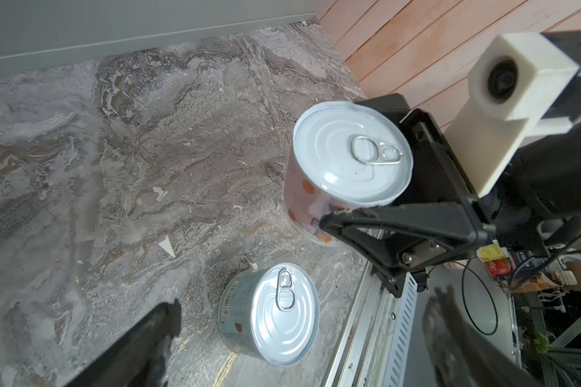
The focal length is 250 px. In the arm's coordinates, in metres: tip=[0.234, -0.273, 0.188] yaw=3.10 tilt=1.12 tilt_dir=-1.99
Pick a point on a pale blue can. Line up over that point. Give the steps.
Pale blue can: at (276, 315)
Spot straight below the gripper: (168, 321)
Error right in the picture: about 0.070 m
Error up in the picture: about 0.004 m
Picture right, in the arm's axes = (cos(yaw), sin(yaw)) = (cos(3.10), sin(3.10)) = (-0.999, 0.042)
Picture up, in the arm's axes = (-sin(yaw), cos(yaw)) = (-0.042, -0.999)
Move = error right * picture right + error up * picture up = 0.070 * (-0.999, 0.042) + 0.004 * (-0.042, -0.999) = (-0.070, -0.001) m
Target = tip + move = (0.234, -0.273) + (-0.070, -0.001) = (0.164, -0.274) m
Distance to move = sqrt((-0.070)^2 + (-0.001)^2) = 0.070 m
Lined up before moving (within 0.02 m)? 0.070 >= 0.02, so no
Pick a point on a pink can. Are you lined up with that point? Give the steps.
Pink can: at (350, 154)
Spot straight below the gripper: (168, 321)
Error right in the picture: about 0.039 m
Error up in the picture: about 0.080 m
Picture right, in the arm's axes = (cos(yaw), sin(yaw)) = (cos(3.10), sin(3.10)) = (-0.999, 0.042)
Picture up, in the arm's axes = (-sin(yaw), cos(yaw)) = (-0.042, -0.999)
Move = error right * picture right + error up * picture up = 0.039 * (-0.999, 0.042) + 0.080 * (-0.042, -0.999) = (-0.042, -0.078) m
Target = tip + move = (0.234, -0.273) + (-0.042, -0.078) = (0.192, -0.351) m
Distance to move = sqrt((-0.042)^2 + (-0.078)^2) = 0.089 m
Lined up (within 0.02 m)? 0.089 >= 0.02, so no
